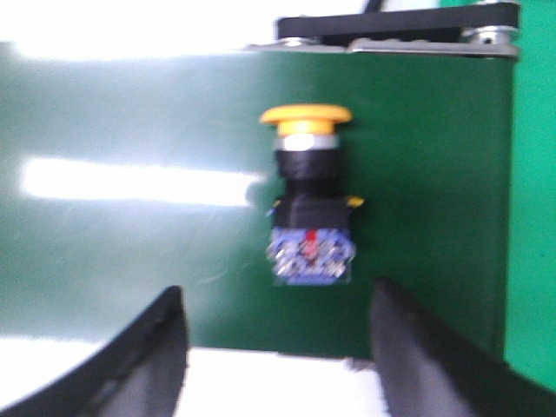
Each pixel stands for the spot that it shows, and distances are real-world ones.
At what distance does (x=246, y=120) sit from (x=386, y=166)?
70 mm

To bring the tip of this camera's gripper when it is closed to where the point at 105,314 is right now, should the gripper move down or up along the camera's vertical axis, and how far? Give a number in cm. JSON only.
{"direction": "down", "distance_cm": 2.3}

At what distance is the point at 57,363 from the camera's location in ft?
0.676

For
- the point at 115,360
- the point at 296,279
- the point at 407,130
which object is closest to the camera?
the point at 115,360

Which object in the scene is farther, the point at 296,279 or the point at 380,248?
the point at 380,248

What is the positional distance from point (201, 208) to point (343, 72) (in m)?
0.094

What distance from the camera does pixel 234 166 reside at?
0.203 m

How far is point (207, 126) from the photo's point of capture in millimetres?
203

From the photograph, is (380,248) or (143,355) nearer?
(143,355)

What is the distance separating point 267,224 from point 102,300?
8.6 cm

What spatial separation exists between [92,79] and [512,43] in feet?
0.656

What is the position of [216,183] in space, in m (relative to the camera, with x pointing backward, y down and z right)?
(-0.203, -0.007, -0.031)

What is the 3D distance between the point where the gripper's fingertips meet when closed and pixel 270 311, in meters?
0.090

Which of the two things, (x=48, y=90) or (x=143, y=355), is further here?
(x=48, y=90)

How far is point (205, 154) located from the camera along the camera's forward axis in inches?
7.98

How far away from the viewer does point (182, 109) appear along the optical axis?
202mm

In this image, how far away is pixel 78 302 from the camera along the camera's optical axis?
0.204 metres

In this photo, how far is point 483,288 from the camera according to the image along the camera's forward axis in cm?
20.4

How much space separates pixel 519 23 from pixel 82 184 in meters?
0.223

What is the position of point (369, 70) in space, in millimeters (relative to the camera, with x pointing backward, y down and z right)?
(-203, -61, 42)

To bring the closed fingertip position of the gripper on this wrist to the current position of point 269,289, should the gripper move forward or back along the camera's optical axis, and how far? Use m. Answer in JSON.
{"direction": "forward", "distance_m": 0.087}

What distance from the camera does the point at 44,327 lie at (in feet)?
0.668

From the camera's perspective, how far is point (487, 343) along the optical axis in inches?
8.03

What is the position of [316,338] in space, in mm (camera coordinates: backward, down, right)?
(-205, 67, 17)

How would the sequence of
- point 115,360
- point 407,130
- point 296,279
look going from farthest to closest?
point 407,130 > point 296,279 > point 115,360

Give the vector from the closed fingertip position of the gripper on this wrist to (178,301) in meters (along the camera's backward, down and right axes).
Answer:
(0.002, -0.004, -0.028)

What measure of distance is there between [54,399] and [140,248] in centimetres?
14.1
